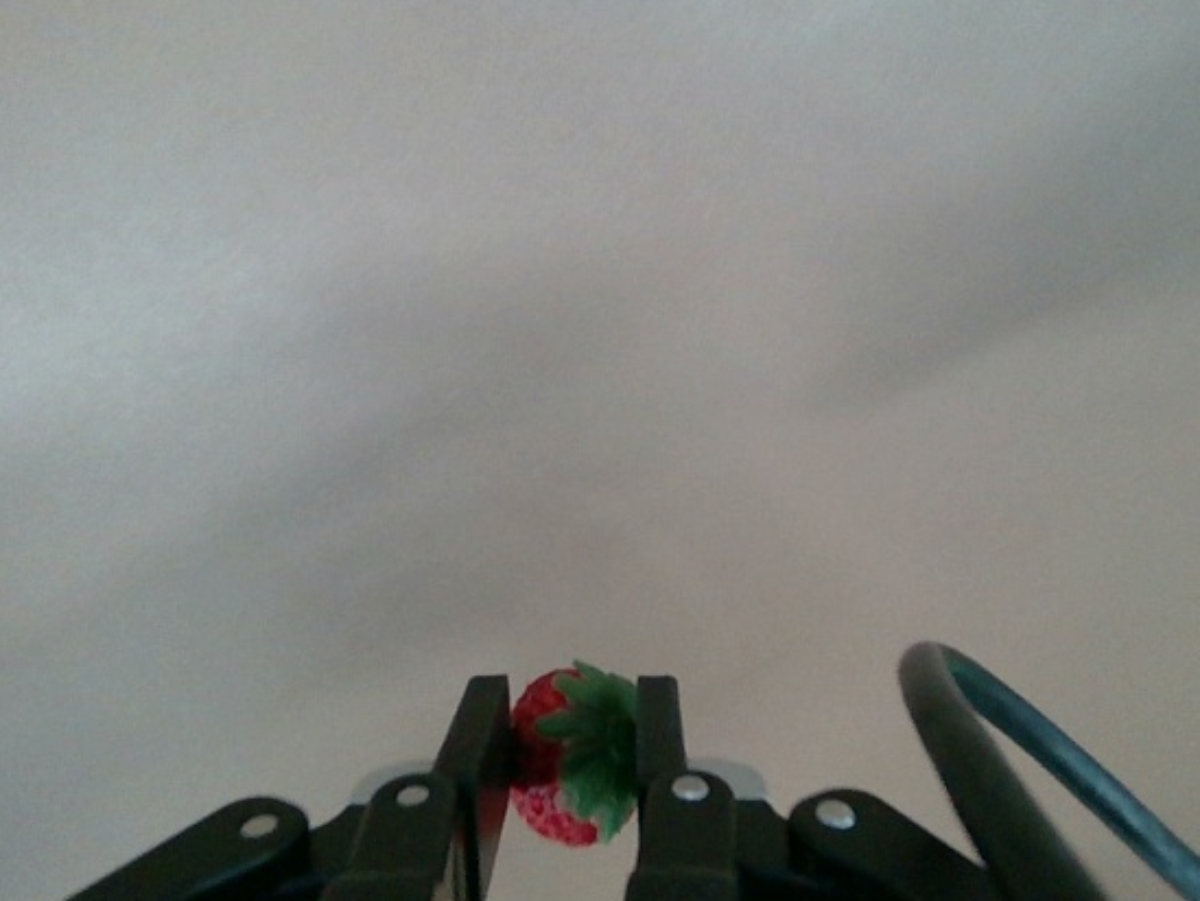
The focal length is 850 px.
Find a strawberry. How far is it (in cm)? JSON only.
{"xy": [575, 716], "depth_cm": 15.5}
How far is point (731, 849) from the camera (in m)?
0.103
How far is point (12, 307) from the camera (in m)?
0.319
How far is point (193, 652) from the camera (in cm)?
37.3
